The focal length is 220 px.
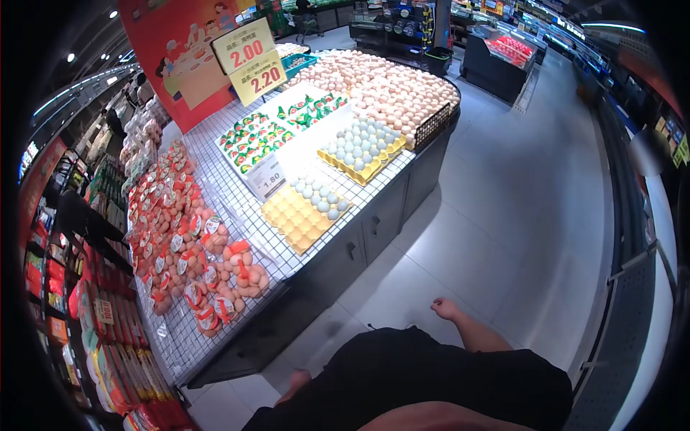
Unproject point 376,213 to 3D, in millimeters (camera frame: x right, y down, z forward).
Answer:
(86, -16, 1056)

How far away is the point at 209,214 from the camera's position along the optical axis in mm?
858

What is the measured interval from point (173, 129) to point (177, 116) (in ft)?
2.118

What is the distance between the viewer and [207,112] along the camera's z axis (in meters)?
1.499

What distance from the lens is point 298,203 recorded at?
2.824 ft

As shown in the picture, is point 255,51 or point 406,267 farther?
point 406,267

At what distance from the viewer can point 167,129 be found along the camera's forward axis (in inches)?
64.07

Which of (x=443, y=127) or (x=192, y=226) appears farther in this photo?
(x=443, y=127)

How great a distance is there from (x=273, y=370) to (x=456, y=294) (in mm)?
1589

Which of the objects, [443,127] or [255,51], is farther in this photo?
[443,127]

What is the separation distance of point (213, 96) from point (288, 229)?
163.2 centimetres

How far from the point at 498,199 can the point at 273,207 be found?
2012 mm

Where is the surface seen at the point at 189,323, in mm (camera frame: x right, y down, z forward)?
(-724, 457, 665)

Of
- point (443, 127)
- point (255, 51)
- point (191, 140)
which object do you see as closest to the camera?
point (255, 51)

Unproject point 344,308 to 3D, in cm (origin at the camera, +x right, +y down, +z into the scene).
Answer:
(-10.1, 66.9, 152.4)

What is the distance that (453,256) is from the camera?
171.3 centimetres

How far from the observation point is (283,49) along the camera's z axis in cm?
195.8

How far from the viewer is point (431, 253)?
1.720 metres

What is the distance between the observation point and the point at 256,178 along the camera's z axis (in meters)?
0.788

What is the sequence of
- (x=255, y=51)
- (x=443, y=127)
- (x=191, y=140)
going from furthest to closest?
(x=191, y=140) → (x=443, y=127) → (x=255, y=51)

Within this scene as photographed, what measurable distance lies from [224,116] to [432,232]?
1.995 metres

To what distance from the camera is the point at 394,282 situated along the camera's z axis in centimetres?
160.6

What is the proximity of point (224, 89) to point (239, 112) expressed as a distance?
39.5 cm
